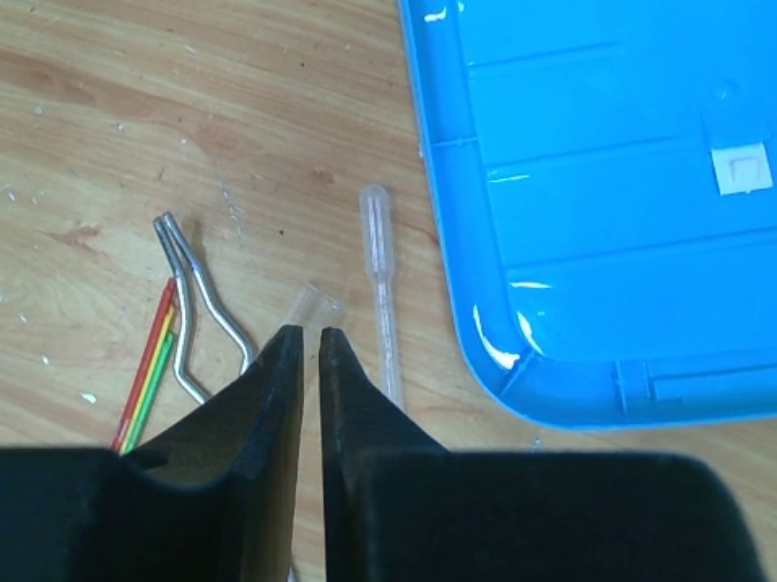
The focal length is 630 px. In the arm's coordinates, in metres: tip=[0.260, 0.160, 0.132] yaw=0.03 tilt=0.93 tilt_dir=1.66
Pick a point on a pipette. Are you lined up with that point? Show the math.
Pipette: at (377, 228)
Spot straight below the gripper: (345, 324)
Offset right in the image ≈ 0.014 m
Offset up in the image ≈ 0.040 m
Image right, in the arm's axes = (cos(yaw), sin(yaw)) = (cos(0.03), sin(0.03)) = (1.000, 0.030)
Image up, in the arm's axes = (-sin(yaw), cos(yaw)) = (-0.030, 1.000)
Move = offset right × image right + offset up × image up = 0.014 × (1.000, 0.030) + 0.040 × (-0.030, 1.000) = (0.013, 0.040) m
Goal = tip + move = (0.260, 0.160) + (0.013, 0.040) = (0.273, 0.200) m
Length of the move = √(0.013² + 0.040²) = 0.042 m
Lined up (within 0.02 m)? 0.042 ≥ 0.02, so no
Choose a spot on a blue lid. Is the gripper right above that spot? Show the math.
Blue lid: at (638, 44)
Spot straight below the gripper: (345, 324)
Offset right in the image ≈ 0.119 m
Offset up in the image ≈ 0.112 m
Image right, in the arm's axes = (cos(yaw), sin(yaw)) = (cos(0.03), sin(0.03)) = (1.000, 0.030)
Image up, in the arm's axes = (-sin(yaw), cos(yaw)) = (-0.030, 1.000)
Move = offset right × image right + offset up × image up = 0.119 × (1.000, 0.030) + 0.112 × (-0.030, 1.000) = (0.116, 0.116) m
Goal = tip + move = (0.260, 0.160) + (0.116, 0.116) = (0.376, 0.276) m
Length of the move = √(0.116² + 0.116²) = 0.164 m
Lined up (within 0.02 m)? 0.164 ≥ 0.02, so no
